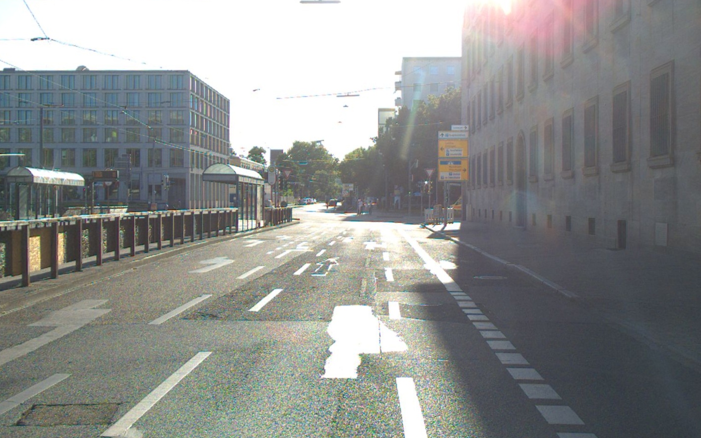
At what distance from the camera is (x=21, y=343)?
877 cm

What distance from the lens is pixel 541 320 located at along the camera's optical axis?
35.5 feet

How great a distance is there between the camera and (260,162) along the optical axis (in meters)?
45.7

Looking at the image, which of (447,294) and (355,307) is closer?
(355,307)

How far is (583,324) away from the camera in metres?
10.6

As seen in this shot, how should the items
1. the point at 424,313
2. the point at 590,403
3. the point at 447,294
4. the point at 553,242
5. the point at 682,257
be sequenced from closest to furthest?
1. the point at 590,403
2. the point at 424,313
3. the point at 447,294
4. the point at 682,257
5. the point at 553,242

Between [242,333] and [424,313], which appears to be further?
[424,313]

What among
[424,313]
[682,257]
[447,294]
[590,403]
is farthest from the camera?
[682,257]

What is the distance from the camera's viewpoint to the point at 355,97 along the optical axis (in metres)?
55.8

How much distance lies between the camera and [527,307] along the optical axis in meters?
12.1

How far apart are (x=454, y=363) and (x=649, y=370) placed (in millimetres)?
1815

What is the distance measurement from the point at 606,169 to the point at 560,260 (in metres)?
6.82

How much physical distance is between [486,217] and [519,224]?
1254 centimetres

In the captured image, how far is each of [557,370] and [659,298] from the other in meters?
5.95

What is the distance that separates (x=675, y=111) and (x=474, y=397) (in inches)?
603

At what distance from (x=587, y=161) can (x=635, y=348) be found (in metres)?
19.6

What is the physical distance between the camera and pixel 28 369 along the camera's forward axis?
7.29 meters

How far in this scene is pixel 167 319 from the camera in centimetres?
1052

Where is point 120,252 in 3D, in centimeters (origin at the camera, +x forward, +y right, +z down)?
(1880, -541, 76)

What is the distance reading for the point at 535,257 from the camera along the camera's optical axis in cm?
2181

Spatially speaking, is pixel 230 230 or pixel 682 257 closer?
pixel 682 257

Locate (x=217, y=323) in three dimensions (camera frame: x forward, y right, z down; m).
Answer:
(10.16, -1.68, 1.26)

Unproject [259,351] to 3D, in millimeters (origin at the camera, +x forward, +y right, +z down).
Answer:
(8343, -946, 1308)
